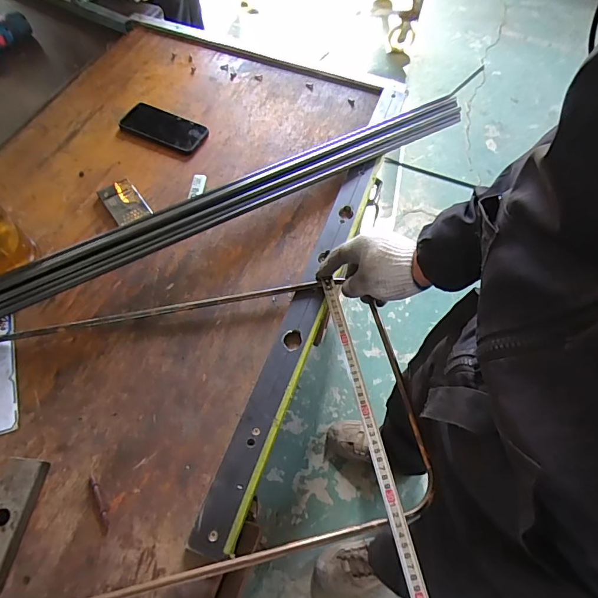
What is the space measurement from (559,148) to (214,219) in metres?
0.520

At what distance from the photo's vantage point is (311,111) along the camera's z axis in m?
0.847

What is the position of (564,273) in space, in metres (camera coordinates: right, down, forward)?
(0.130, -0.013, 0.201)

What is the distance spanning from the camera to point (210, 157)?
77.0cm

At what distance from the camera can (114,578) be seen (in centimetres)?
44.4

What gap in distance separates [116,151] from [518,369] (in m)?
0.784

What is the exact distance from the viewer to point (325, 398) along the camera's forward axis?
1.338m

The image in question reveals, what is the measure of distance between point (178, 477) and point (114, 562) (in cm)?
10.3

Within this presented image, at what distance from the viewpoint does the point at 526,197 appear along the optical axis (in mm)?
235

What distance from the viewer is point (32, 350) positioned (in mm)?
570

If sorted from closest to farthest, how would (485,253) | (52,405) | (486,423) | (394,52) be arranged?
(485,253) < (486,423) < (52,405) < (394,52)

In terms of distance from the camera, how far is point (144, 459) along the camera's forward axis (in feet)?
1.651

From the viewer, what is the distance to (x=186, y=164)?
766 mm

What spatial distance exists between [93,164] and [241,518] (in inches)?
25.98

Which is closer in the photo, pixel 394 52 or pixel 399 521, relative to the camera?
pixel 399 521

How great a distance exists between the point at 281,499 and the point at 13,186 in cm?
101.0

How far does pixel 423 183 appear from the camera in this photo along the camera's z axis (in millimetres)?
1845

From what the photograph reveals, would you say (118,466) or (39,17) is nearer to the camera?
(118,466)

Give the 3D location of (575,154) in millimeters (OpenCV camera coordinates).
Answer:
(121, -64, 180)

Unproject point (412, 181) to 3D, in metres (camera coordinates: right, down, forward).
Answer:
(0.510, -0.526, 1.845)

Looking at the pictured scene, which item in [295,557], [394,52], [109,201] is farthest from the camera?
[394,52]

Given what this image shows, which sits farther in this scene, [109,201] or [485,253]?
[109,201]

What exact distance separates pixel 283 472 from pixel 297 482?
49 mm
